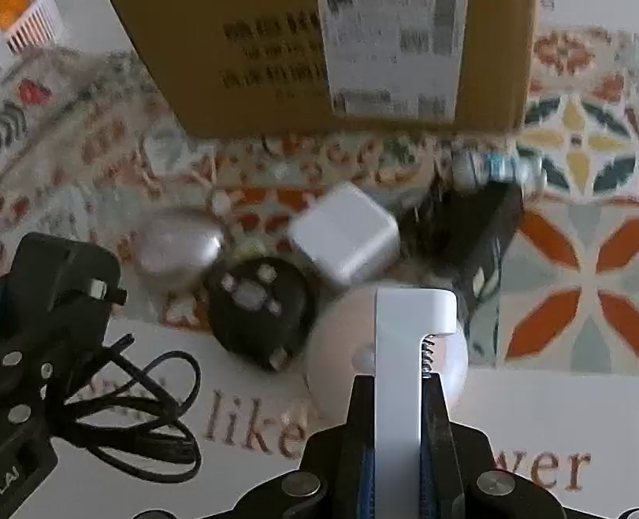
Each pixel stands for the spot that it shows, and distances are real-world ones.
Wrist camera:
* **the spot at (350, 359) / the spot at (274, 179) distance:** 6 in
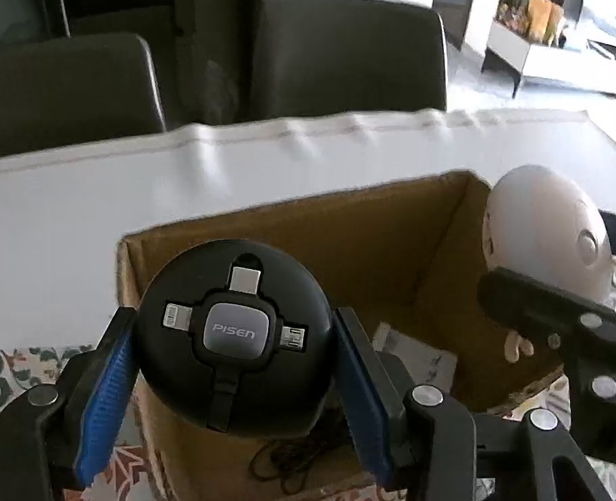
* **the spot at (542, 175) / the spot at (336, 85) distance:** 25 in
